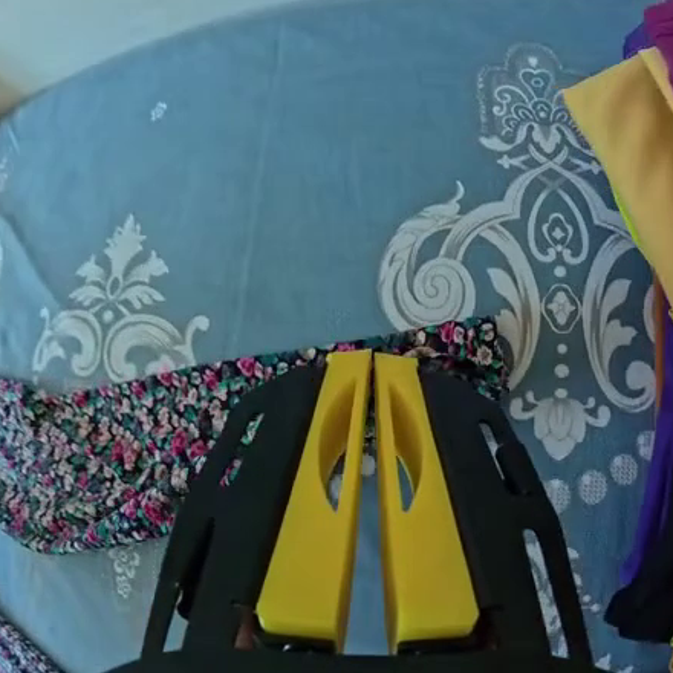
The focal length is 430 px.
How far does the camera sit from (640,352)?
7.25 inches

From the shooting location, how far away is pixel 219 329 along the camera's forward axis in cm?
26.6

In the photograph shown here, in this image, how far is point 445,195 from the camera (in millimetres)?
237

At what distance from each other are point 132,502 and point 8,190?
427mm

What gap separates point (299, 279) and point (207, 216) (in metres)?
0.09

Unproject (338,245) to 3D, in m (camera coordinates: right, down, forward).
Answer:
(0.001, -0.054, 0.252)

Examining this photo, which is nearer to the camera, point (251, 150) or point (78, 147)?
point (251, 150)

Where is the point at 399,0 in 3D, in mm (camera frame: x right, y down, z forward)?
(47, -274, 289)

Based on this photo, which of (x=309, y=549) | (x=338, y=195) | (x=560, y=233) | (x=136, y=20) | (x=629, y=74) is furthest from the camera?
(x=136, y=20)

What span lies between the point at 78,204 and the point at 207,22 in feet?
0.72

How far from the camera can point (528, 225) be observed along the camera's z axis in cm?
21.8

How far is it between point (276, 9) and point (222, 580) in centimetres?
43.6

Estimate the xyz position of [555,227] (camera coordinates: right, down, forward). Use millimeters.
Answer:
(119, -62, 213)

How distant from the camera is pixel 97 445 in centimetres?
27.6

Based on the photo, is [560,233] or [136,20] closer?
[560,233]

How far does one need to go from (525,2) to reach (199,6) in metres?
0.30

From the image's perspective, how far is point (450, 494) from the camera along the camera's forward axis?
76 mm

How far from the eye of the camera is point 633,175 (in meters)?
0.14

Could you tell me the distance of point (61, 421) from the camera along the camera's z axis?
0.29 meters

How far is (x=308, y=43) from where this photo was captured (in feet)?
1.00

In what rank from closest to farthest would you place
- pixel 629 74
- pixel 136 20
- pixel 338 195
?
pixel 629 74, pixel 338 195, pixel 136 20

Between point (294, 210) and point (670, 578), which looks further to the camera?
point (294, 210)
